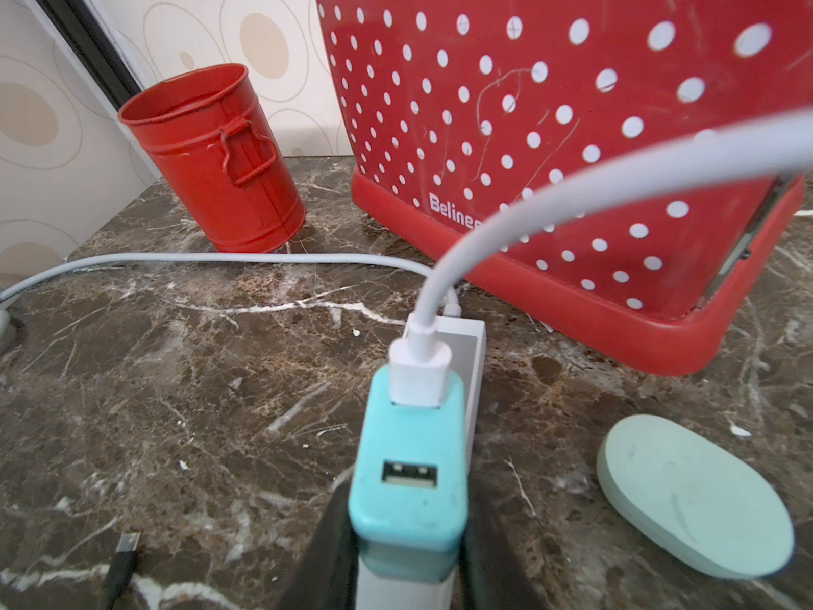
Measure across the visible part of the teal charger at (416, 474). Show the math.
Real size ≈ 2.5 cm
Edges: (354, 470), (466, 479)
Size in pixels = √((466 - 354)² + (479 - 470)²) = 112 px
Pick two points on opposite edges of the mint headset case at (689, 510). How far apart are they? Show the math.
Real size ≈ 4.3 cm
Edges: (663, 549), (728, 452)
Size in pixels = √((728 - 663)² + (549 - 452)²) = 117 px
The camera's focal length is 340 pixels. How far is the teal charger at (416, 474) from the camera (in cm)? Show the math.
Distance = focal length · real size / size in pixels = 340 · 2.5 / 112 = 7.6 cm
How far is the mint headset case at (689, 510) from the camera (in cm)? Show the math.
Distance = focal length · real size / size in pixels = 340 · 4.3 / 117 = 12.5 cm
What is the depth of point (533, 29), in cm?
12.1
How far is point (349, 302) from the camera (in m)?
0.253
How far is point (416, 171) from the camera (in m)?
0.216
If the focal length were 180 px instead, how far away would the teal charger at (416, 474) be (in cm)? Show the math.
Distance = focal length · real size / size in pixels = 180 · 2.5 / 112 = 4.0 cm
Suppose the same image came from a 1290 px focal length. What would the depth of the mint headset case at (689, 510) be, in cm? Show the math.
Distance = focal length · real size / size in pixels = 1290 · 4.3 / 117 = 47.4 cm
